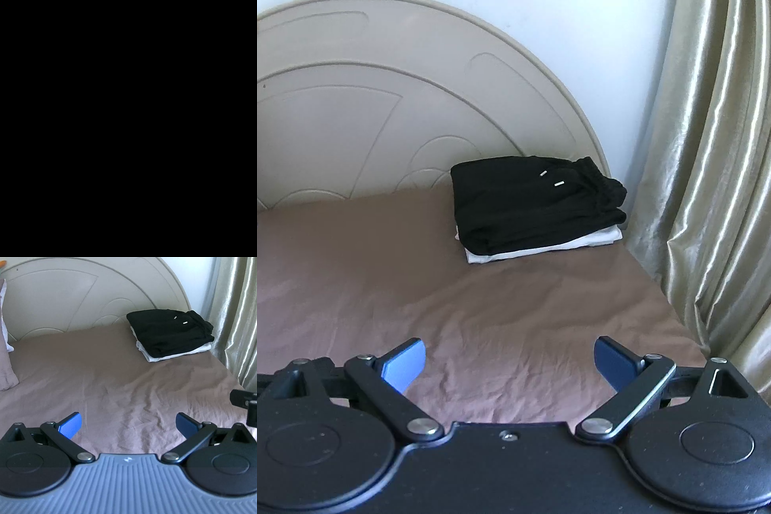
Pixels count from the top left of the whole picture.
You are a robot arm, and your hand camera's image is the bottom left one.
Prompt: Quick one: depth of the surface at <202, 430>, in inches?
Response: 3.4 inches

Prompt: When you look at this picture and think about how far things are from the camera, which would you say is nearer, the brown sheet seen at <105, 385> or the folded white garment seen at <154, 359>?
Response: The brown sheet

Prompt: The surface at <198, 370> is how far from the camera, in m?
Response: 0.491 metres

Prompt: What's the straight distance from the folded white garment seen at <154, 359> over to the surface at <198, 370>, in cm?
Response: 17.0 centimetres

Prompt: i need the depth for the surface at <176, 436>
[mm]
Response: 334 millimetres

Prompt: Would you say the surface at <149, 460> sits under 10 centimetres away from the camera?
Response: Yes

